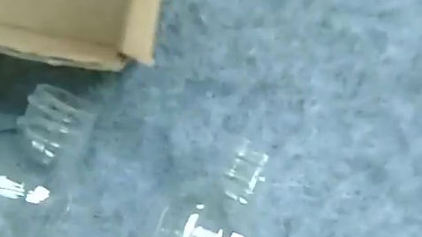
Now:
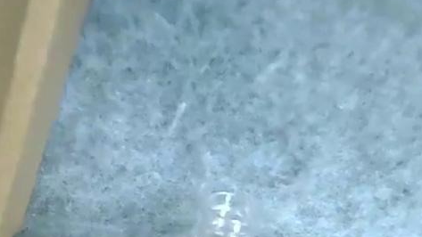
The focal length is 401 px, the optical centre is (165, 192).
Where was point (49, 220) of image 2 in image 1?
[182, 45]
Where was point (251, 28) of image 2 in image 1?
out of view
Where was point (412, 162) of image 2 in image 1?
out of view
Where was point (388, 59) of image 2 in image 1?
out of view
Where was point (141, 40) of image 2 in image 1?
out of view
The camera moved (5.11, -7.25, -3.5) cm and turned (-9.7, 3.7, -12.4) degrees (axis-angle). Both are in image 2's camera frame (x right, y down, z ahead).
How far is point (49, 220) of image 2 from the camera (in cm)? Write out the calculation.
Same point in image 1: (182, 45)
Lens distortion: small
Corrected for the turn = (182, 45) rotated by (9.7, -3.7, 12.4) degrees = (198, -32)
Disparity in y = -32 − 220 = -252 px
Pixels from centre = -32 − 192 = -224 px
Depth = (focal length × move down − pixels from centre × move ahead) ÷ disparity = (401 × (-7.25) − (-224) × (-3.5)) ÷ (-252) = (-2907.25 − 784) ÷ (-252) = -3691.25 ÷ (-252) = 14.6 cm
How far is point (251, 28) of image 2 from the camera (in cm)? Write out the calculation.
Same point in image 1: out of view, so can't triangulate
Depth ≈ 11.1 cm
